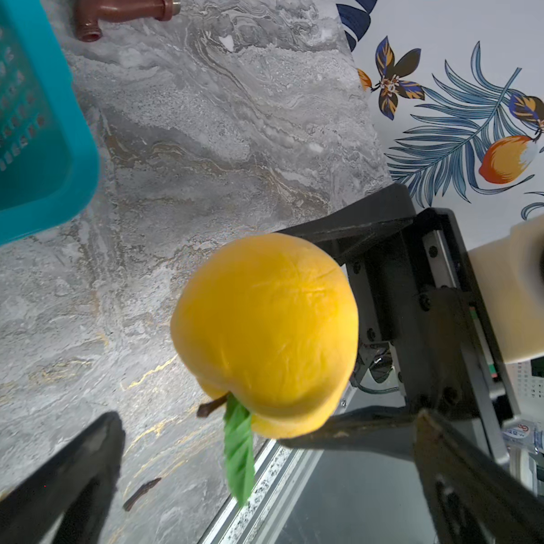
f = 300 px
Where does the leaf located at (237, 416) sit, left or right, with respect to the gripper?
Answer: Left.
Along the line the hand is pointing, how far ahead of the fingertips does the leaf located at (237, 416) lie?
Answer: Approximately 11mm.
